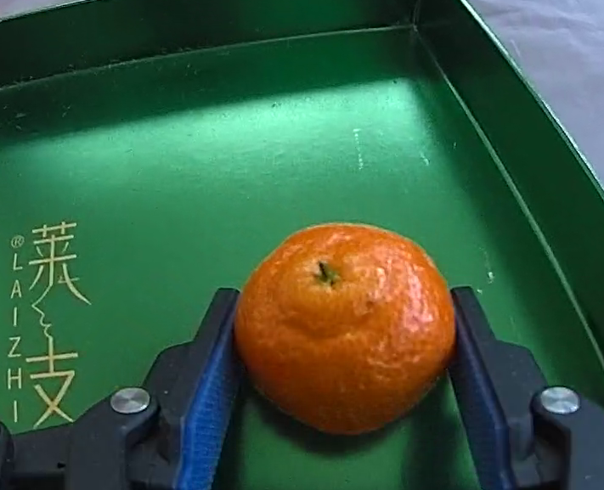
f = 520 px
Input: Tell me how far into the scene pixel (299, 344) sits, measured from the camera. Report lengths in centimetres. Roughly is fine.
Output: ~10 cm.
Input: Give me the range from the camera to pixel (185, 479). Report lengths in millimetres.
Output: ~73 mm.
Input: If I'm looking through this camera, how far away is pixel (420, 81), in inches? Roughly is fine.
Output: ~7 in.
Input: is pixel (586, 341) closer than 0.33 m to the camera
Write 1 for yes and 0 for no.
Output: 1
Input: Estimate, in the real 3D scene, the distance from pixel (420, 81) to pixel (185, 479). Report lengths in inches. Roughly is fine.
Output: ~6 in.
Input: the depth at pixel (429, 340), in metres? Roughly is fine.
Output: ~0.10 m.
